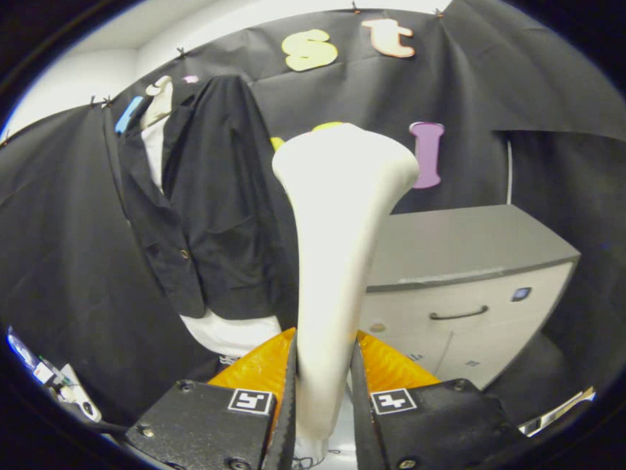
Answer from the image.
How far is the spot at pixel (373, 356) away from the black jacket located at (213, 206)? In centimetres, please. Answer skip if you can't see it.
40.7

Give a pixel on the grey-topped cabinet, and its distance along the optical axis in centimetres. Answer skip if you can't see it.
(473, 285), 29.5 cm

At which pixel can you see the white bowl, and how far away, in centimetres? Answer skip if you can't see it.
skip

